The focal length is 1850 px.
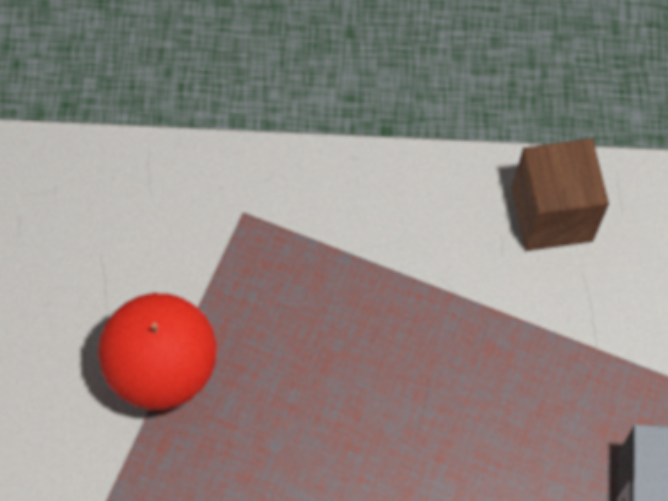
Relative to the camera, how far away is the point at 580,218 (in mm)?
1084

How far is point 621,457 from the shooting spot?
3.466 ft

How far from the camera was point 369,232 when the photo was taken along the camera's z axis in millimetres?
1119

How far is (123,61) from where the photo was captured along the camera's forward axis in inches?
81.80

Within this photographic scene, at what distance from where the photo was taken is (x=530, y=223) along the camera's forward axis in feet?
3.579

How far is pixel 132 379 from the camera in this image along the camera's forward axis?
1022mm

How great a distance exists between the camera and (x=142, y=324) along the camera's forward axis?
1024mm
